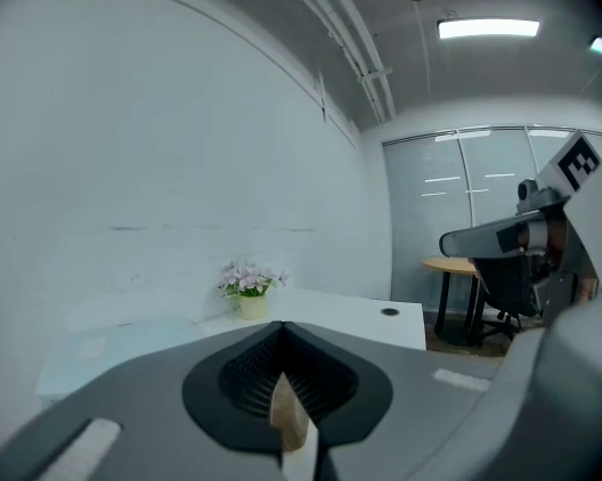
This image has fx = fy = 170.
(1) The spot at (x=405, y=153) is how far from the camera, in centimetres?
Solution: The range from the camera to the spot at (x=405, y=153) is 204.9 centimetres.
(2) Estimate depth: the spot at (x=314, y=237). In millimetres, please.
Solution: From where the picture was taken, the spot at (x=314, y=237) is about 1049 millimetres away.
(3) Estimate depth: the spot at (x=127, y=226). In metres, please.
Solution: The camera sees the spot at (x=127, y=226) at a depth of 0.305 metres.
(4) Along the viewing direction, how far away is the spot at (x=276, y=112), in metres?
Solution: The depth of the spot at (x=276, y=112) is 0.792 metres.
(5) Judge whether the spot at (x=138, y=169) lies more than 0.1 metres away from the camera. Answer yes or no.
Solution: yes
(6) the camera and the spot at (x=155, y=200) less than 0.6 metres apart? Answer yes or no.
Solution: yes
